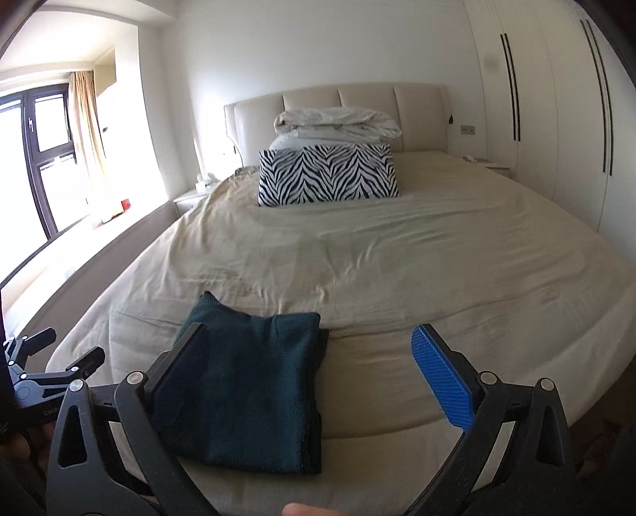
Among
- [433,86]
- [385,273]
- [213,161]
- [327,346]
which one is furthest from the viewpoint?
[213,161]

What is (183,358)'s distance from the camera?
0.255 feet

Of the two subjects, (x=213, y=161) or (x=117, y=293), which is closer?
(x=117, y=293)

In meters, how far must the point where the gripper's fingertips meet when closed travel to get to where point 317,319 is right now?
0.303

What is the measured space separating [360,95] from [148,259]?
2037 mm

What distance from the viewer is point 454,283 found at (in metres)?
0.492

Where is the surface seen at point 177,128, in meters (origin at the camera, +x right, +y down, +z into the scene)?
(-1.468, -1.440, 2.147)

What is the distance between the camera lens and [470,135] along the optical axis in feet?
6.305

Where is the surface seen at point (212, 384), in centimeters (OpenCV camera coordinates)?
(-14.7, 18.8, 31.4)

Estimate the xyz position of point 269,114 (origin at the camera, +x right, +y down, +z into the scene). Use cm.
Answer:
(-36.0, -128.2, 189.0)

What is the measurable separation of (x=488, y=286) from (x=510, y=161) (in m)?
1.938

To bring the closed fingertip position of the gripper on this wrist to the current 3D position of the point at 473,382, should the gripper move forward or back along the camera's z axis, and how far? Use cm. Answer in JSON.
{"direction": "back", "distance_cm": 6.9}

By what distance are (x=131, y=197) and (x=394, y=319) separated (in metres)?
2.819

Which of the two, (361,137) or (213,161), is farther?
(213,161)

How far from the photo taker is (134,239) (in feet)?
4.944

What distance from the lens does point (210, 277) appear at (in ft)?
2.094

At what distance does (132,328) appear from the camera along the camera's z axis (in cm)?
47.7

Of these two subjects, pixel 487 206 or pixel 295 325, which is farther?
pixel 487 206

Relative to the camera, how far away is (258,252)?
28.64 inches

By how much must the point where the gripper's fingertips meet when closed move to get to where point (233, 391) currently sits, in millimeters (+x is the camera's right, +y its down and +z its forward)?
(-109, 153, 172)

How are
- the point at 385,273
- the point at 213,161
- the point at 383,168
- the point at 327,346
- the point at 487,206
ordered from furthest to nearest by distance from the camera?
the point at 213,161
the point at 383,168
the point at 487,206
the point at 385,273
the point at 327,346

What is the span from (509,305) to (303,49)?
2438mm

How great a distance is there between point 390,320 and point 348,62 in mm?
2272

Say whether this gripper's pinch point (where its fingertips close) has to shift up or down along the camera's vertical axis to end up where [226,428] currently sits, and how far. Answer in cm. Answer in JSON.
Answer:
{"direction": "down", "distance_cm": 18.6}

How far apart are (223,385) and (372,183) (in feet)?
3.198

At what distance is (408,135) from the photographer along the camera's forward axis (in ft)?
6.299

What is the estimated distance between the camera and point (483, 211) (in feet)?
2.581
